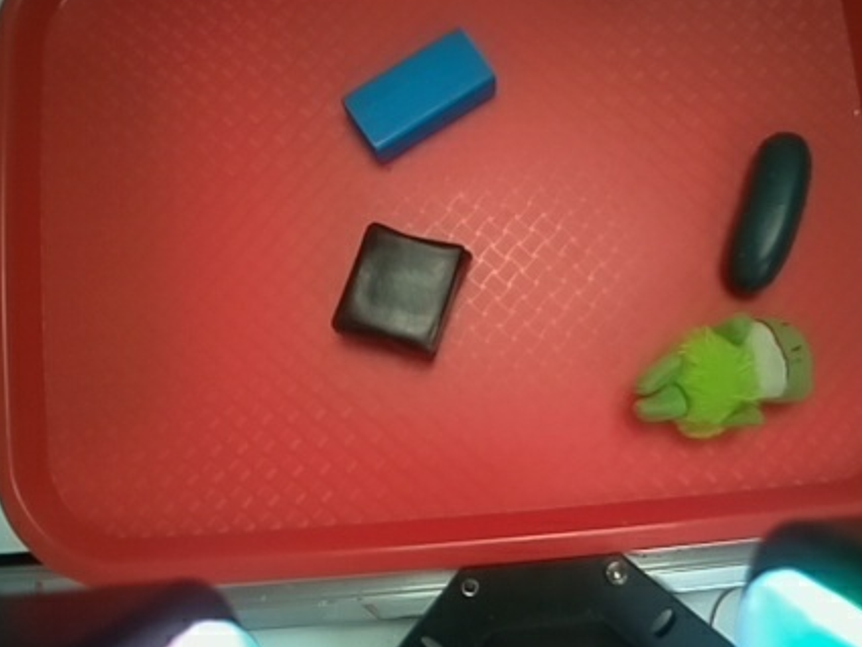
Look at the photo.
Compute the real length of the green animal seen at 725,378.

roughly 2.9 inches

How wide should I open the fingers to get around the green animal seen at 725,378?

roughly 1.7 inches

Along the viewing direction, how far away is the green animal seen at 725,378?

roughly 10.2 inches

